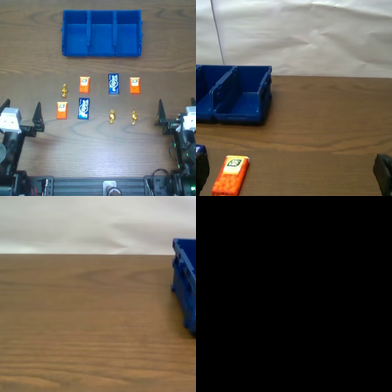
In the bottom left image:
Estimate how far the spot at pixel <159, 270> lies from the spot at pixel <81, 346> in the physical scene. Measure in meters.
about 0.257 m
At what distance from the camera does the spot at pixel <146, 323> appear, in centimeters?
about 41.8 cm
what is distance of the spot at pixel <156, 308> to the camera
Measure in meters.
about 0.453 m
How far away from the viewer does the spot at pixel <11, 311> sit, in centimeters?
about 45.6 cm
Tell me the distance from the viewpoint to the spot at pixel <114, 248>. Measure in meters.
about 0.632 m
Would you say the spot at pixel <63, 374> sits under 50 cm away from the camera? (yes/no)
yes
